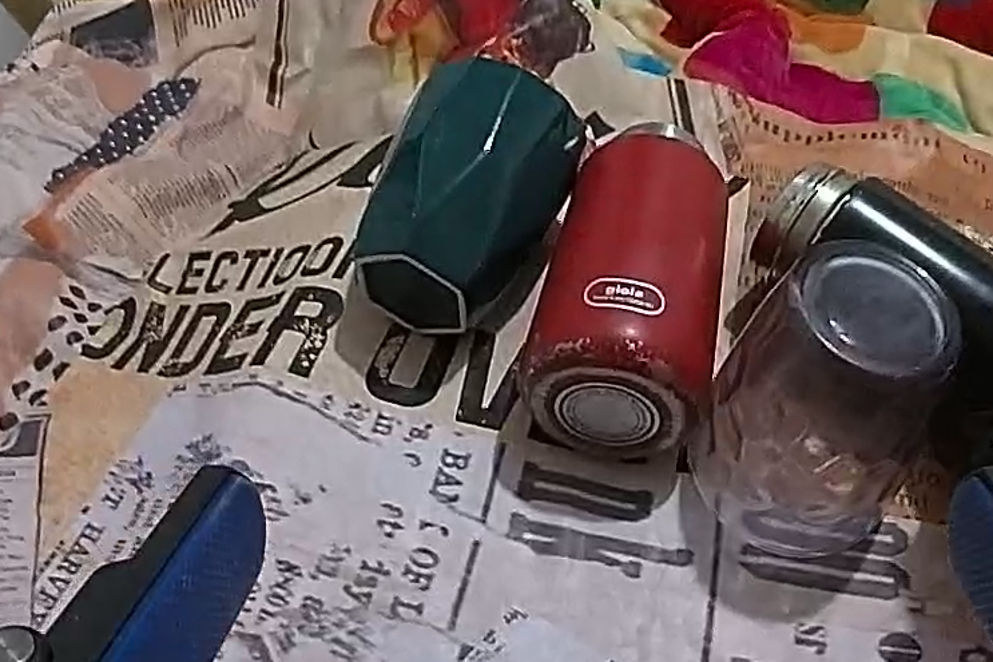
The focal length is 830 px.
### Is the red cup at (x=616, y=367) wider than 0.04 meters across? Write 1 for yes and 0 for no.
1

### Which direction on screen, down or up, brings the red cup at (x=616, y=367) to the dark green cup at (x=475, y=179)?
up

